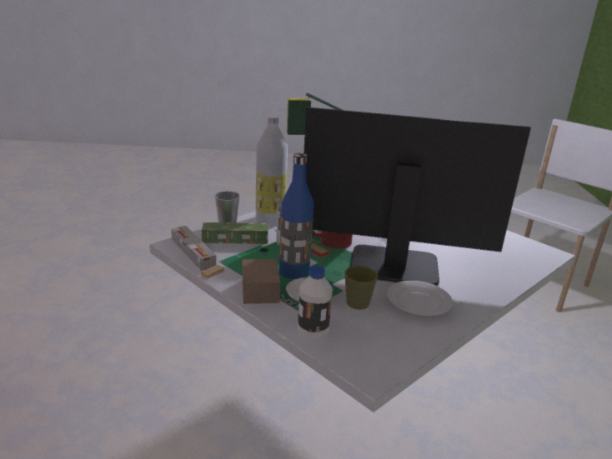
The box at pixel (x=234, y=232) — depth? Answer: 1.47 m
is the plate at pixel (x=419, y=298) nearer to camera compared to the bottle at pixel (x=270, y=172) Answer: Yes
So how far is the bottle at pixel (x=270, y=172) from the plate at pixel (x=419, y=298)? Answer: 0.54 m
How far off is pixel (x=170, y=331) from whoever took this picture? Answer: 2.47 m
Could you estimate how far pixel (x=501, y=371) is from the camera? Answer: 2.36 m
